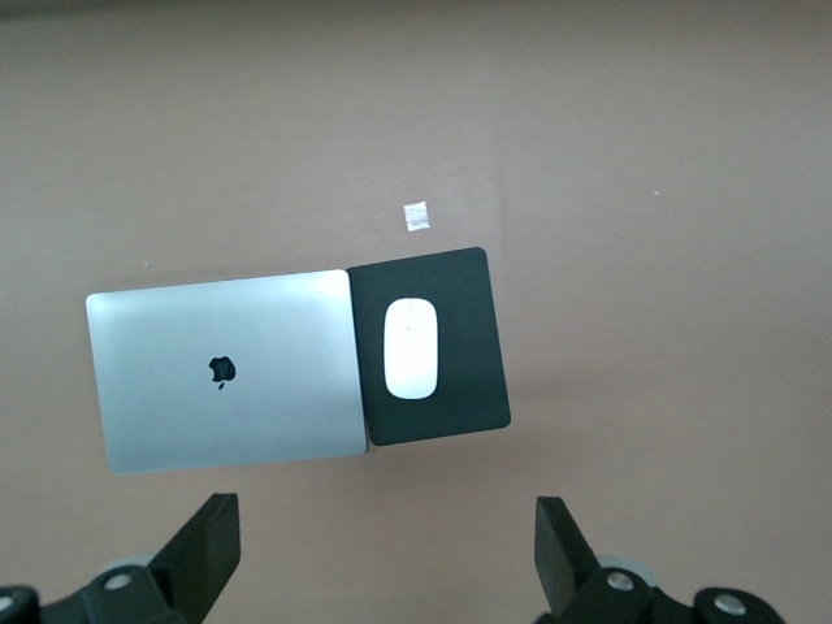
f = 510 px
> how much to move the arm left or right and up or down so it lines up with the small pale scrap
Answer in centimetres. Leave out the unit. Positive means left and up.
[-0.7, +13.5]
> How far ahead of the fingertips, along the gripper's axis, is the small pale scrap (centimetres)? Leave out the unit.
40.8
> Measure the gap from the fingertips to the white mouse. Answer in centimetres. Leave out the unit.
40.2
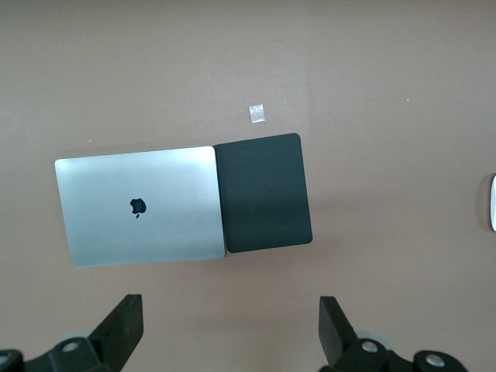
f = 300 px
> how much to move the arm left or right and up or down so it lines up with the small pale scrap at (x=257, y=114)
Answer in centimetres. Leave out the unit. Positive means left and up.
[-2.3, +16.3]
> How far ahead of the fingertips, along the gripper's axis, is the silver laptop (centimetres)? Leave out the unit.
38.8
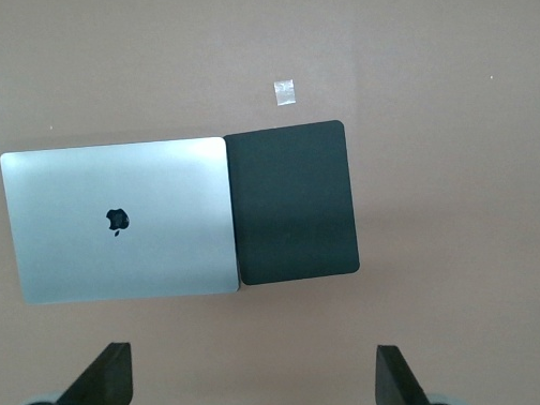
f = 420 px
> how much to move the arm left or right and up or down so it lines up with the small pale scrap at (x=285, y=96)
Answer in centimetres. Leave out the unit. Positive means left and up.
[-1.6, +15.9]
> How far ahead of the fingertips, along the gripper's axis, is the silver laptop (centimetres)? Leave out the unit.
38.4
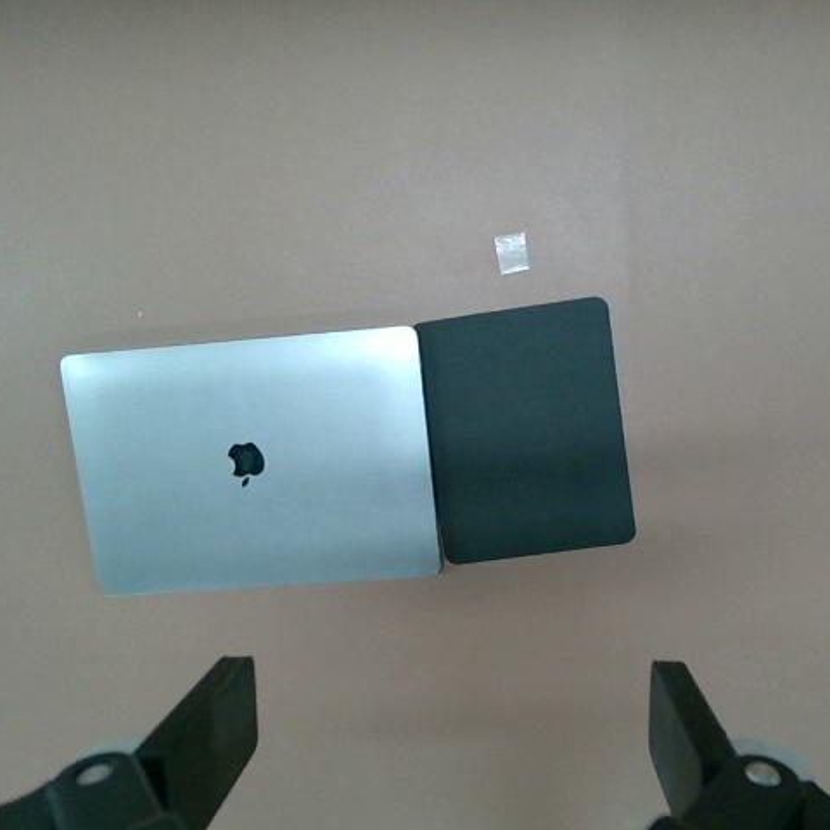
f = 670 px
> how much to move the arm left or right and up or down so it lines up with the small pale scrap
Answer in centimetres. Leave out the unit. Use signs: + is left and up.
[-2.3, +16.5]
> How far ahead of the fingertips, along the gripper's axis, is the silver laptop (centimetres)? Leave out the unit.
38.8
